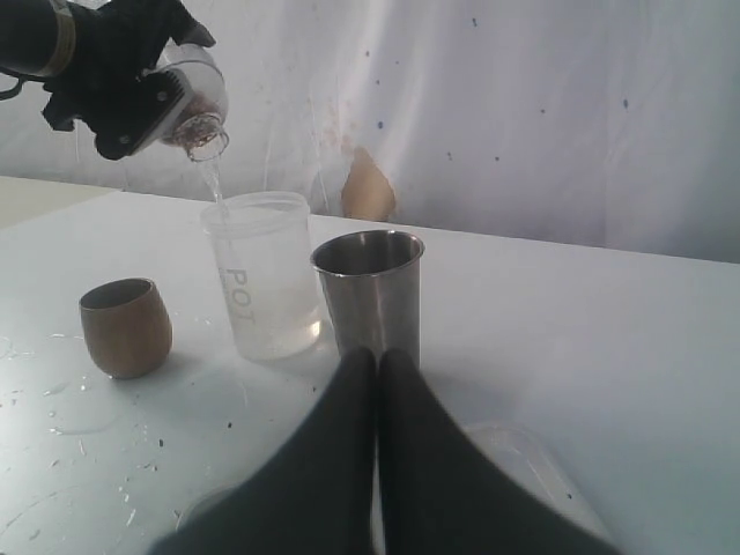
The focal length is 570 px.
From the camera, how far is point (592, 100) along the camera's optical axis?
0.74 m

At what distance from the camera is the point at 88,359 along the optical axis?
58.5 cm

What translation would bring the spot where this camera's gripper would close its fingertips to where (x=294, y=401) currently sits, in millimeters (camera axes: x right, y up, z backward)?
(-63, -90, -356)

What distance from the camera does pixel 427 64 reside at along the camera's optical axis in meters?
0.83

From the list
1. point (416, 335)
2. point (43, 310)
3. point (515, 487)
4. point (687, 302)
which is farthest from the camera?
point (43, 310)

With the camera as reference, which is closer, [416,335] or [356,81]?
[416,335]

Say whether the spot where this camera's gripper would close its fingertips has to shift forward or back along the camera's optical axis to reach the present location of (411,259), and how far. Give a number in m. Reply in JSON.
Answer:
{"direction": "forward", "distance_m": 0.304}

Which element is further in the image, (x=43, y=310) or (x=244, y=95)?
(x=244, y=95)

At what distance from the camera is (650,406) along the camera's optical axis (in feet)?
1.40

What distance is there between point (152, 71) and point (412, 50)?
511 millimetres

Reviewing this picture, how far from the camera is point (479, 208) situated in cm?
86.7

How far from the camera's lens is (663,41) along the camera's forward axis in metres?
0.68

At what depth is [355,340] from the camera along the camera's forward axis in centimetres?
42.4

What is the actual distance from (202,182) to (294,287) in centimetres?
70.3

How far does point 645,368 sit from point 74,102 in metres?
0.48

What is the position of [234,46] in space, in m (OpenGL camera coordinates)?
(-0.230, 0.354, -0.985)

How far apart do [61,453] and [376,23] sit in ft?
2.23

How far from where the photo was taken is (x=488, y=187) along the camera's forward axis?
33.36 inches

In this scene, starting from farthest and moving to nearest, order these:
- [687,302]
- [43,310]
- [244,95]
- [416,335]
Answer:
[244,95] → [43,310] → [687,302] → [416,335]

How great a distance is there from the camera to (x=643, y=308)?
56.5 cm

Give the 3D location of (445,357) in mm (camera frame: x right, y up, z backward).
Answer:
(70, -95, -515)

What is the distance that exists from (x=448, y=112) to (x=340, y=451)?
2.633 ft

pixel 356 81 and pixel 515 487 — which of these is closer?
pixel 515 487

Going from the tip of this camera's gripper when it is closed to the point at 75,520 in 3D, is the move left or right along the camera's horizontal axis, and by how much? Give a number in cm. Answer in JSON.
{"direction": "left", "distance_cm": 19.6}

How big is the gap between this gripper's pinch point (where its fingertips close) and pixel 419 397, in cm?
2.8

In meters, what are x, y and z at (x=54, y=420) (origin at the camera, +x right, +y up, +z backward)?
(-0.268, -0.143, -0.493)

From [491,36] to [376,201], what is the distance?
1.029 feet
